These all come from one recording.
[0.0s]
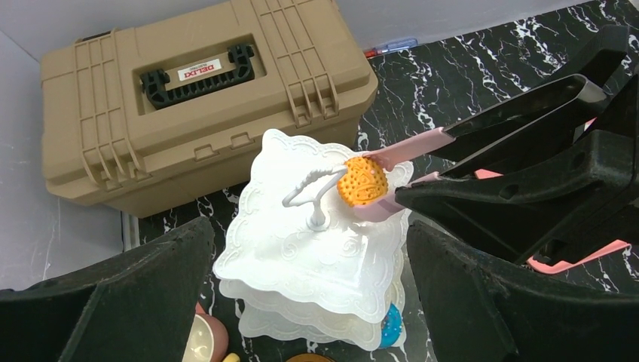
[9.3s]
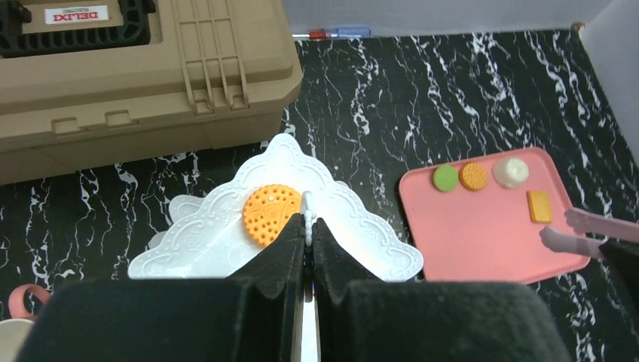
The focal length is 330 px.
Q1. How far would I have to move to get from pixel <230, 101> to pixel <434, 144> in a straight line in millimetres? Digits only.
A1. 385

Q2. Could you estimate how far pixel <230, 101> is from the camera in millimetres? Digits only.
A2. 348

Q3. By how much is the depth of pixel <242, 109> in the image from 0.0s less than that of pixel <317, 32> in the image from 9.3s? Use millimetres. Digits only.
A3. 218

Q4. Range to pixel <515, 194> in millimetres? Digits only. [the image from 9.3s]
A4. 571

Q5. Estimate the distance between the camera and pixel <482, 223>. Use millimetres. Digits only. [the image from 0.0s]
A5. 182

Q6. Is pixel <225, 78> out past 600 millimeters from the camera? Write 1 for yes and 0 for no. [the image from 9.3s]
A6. 0

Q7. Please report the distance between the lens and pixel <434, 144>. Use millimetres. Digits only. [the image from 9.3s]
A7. 582

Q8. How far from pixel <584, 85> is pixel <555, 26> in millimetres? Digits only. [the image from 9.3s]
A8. 146

